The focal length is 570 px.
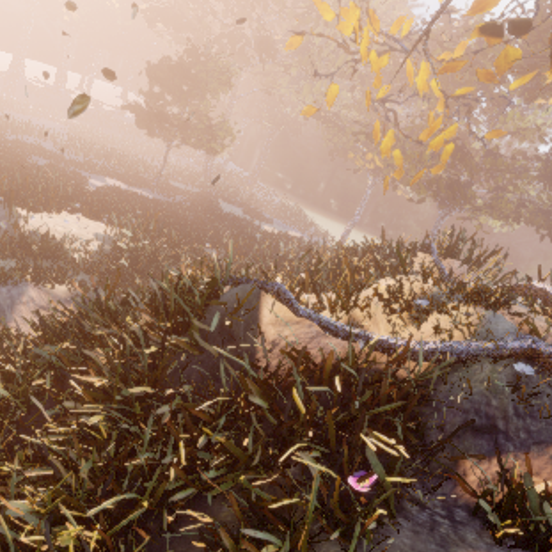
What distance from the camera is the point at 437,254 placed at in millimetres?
19027

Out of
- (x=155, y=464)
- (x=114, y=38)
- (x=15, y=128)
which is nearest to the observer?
(x=155, y=464)

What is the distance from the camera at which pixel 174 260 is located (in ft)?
71.9

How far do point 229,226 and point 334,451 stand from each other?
91.7 ft

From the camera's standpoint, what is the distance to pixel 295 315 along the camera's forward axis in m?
8.77

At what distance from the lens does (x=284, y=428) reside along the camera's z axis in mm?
6976

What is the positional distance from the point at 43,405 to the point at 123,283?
1027 cm

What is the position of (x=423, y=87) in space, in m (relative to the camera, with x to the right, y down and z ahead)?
(4.67, -5.97, 21.43)

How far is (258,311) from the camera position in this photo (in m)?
8.49

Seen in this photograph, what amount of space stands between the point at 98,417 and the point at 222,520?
232cm

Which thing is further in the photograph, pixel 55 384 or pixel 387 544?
pixel 55 384

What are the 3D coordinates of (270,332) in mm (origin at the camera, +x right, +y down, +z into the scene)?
(-108, 873, 8469)

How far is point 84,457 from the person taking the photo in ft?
24.2

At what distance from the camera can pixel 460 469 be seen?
751 centimetres

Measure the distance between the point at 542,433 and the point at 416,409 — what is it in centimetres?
179

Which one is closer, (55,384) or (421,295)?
(55,384)

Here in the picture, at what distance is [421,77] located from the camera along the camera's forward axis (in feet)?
70.3

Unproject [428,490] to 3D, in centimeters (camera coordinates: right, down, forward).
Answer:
(194, 278, 728)

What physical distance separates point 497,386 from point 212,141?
33.1 meters

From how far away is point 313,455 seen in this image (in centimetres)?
675

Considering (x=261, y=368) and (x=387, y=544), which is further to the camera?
(x=261, y=368)

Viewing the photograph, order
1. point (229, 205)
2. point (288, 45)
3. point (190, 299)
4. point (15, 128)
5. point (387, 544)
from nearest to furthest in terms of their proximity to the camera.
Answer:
point (387, 544) → point (190, 299) → point (288, 45) → point (15, 128) → point (229, 205)

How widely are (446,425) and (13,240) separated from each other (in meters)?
15.6
